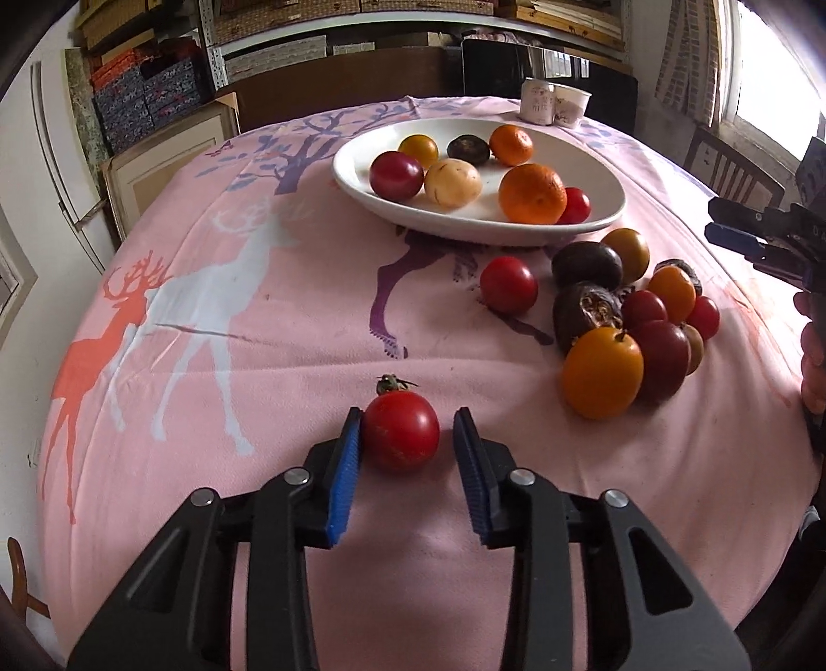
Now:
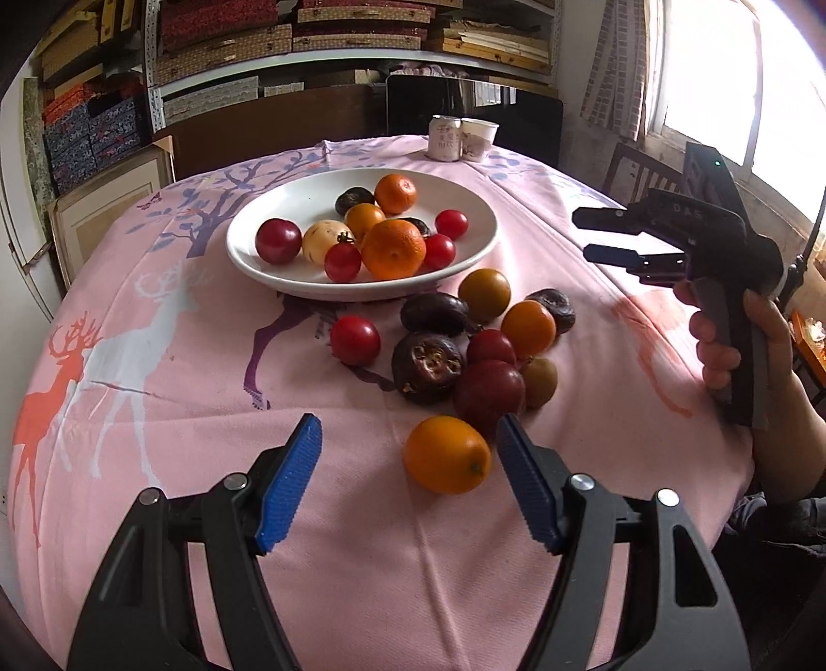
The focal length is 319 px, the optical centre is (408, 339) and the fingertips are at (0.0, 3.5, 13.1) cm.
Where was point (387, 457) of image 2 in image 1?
[554, 418]
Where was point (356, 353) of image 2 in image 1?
[515, 298]
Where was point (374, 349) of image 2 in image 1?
[532, 296]
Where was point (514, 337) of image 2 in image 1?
[665, 301]
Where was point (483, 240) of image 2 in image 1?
[616, 201]
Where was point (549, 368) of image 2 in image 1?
[696, 336]
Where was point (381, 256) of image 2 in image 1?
[526, 199]
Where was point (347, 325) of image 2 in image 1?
[504, 265]
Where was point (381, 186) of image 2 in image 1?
[497, 135]
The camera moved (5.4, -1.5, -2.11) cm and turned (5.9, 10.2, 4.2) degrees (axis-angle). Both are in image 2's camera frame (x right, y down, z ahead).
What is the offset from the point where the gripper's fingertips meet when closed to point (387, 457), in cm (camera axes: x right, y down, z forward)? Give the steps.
In image 1: (554, 418)
Lens distortion: too large to triangulate
Depth by eye ≈ 15.2 cm
Right of the camera ≈ -1.0 cm
Down from the camera ≈ 5.9 cm
From the fingertips = (right, down, depth) - fingertips = (-1.0, 5.9, 15.2) - (0.0, 3.5, 13.1) = (-1.0, 2.4, 2.1) cm
Between the fingers? no
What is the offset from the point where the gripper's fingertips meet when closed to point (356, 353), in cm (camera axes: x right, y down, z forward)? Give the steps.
In image 1: (515, 298)
Lens distortion: small
With the camera's turn undone = (515, 298) rotated by (-5.9, -10.2, -4.2) degrees = (452, 327)
Shift in x = 452 - 356 = 96 px
Pixels from centre = 452 - 408 = 44 px
Depth = (focal length × move right - pixels from centre × move ahead) / shift = (319 × 5.4 - 44 × (-2.11)) / 96 = (1722.6 - (-92.84)) / 96 = 1815.44 / 96 = 18.9 cm
Right of the camera = (x - centre x) × depth / focal length = (356 - 408) × 18.9 / 319 = -3.1 cm
Down from the camera = (y - centre y) × depth / focal length = (353 - 339) × 18.9 / 319 = 0.8 cm
From the fingertips = (right, down, depth) - fingertips = (-3.1, 0.8, 18.9) - (0.0, 3.5, 13.1) = (-3.1, -2.7, 5.8) cm
Between the fingers? no
